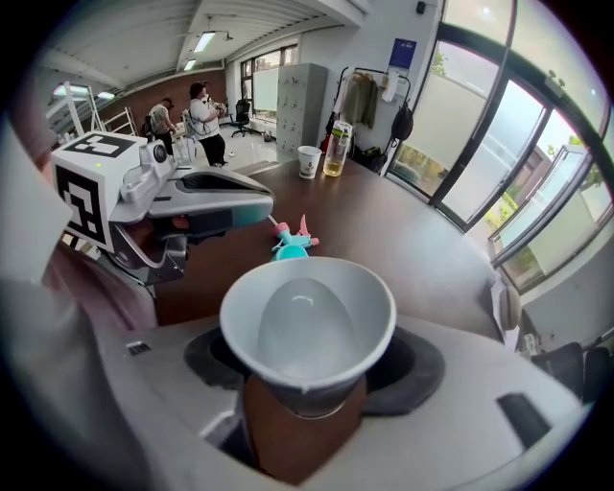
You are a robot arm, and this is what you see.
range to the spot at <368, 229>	13.4 in
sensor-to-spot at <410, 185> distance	83.3 in
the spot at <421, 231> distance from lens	14.5 in
